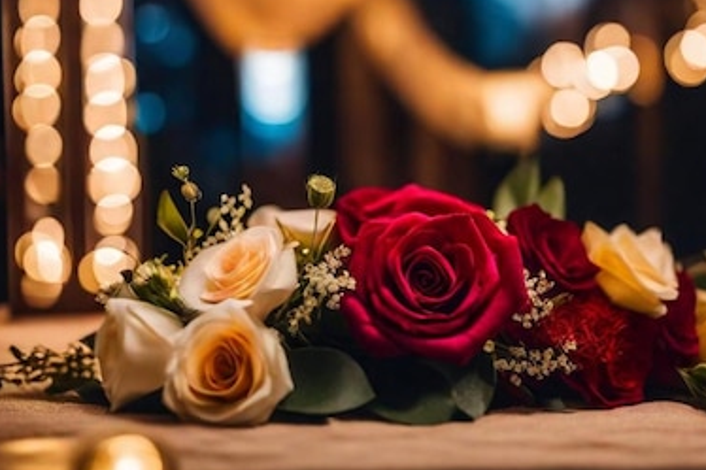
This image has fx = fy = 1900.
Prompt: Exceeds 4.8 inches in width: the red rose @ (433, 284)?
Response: No

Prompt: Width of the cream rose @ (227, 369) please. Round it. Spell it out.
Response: Two inches

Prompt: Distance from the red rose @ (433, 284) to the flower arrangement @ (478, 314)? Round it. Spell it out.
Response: One inch

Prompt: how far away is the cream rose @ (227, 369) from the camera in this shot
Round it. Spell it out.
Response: Thirty-two inches

